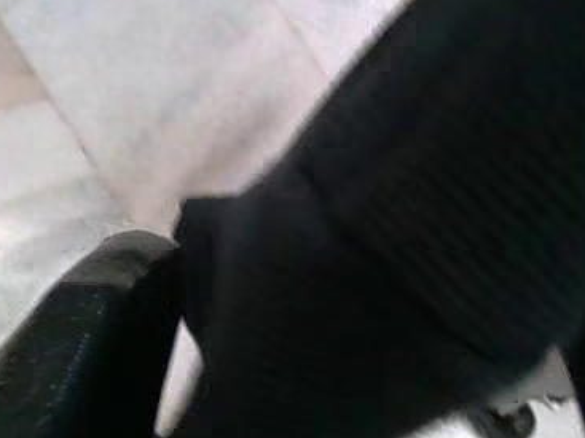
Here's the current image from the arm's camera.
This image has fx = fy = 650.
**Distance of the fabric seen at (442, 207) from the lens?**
The estimated depth of the fabric seen at (442, 207) from the camera is 0.063 meters.

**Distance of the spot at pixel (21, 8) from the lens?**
The estimated depth of the spot at pixel (21, 8) from the camera is 0.822 meters.

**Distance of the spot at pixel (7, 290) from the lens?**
The estimated depth of the spot at pixel (7, 290) from the camera is 0.698 meters.

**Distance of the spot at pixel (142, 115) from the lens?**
The estimated depth of the spot at pixel (142, 115) from the camera is 0.798 meters.

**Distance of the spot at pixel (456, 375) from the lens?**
The estimated depth of the spot at pixel (456, 375) from the camera is 0.062 meters.

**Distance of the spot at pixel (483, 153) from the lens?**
The estimated depth of the spot at pixel (483, 153) from the camera is 0.062 meters.

